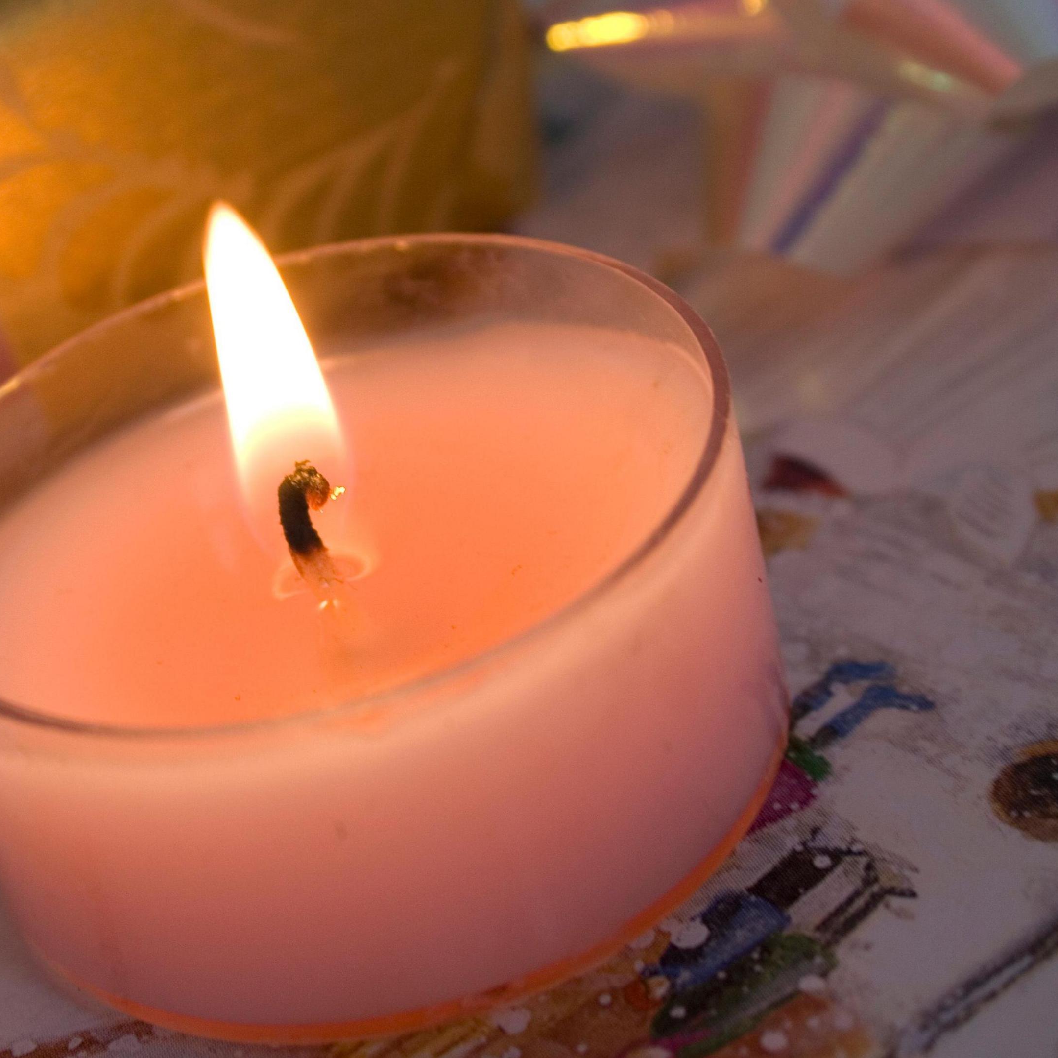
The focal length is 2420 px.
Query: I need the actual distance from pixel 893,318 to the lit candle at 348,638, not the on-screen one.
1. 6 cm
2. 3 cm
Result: 1. 6 cm
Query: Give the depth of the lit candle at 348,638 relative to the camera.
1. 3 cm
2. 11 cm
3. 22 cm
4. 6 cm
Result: 2. 11 cm
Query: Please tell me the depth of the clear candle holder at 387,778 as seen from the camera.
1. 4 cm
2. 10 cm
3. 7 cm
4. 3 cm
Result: 2. 10 cm
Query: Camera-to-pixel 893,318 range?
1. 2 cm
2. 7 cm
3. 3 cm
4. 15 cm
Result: 4. 15 cm
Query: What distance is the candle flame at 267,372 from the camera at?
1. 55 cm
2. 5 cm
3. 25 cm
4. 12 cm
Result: 4. 12 cm
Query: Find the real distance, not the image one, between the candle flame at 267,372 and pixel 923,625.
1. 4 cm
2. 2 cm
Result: 1. 4 cm
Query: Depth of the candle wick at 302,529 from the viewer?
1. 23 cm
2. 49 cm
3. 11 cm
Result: 3. 11 cm
